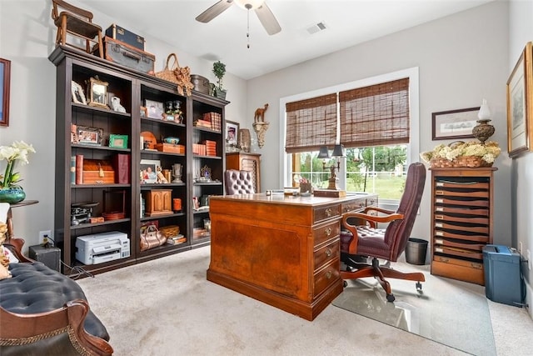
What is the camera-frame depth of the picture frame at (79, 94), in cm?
273.4
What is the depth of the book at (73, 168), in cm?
269.3
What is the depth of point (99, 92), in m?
2.869
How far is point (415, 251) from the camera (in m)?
3.146
